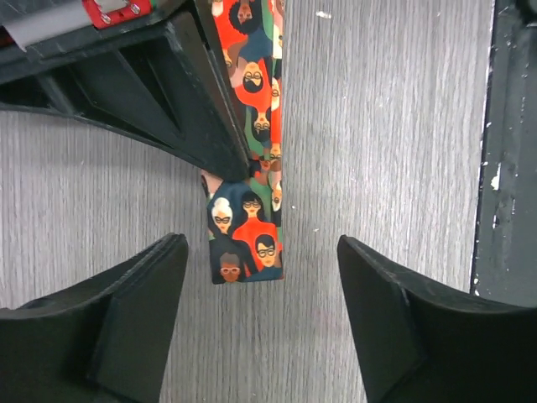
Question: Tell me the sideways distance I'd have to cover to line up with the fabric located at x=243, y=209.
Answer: Left 1.0cm.

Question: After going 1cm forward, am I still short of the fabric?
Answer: Yes.

